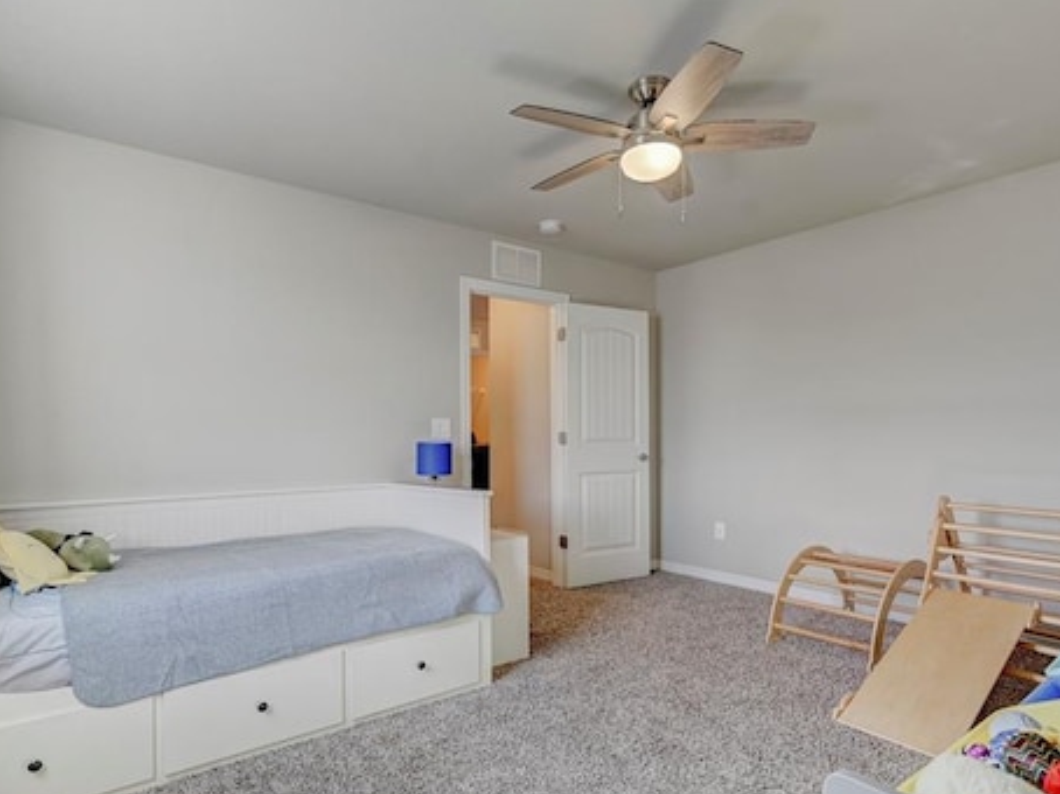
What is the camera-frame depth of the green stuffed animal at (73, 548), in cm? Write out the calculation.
Edges: (27, 532), (119, 559)
True span parallel to the image plane ≈ 35.3 cm
Span in the image = √((119 - 27)² + (559 - 532)²) = 96 px
Focal length ≈ 650 px
Depth = focal length · true span / span in the image = 650 · 35.3 / 96 = 239.0 cm
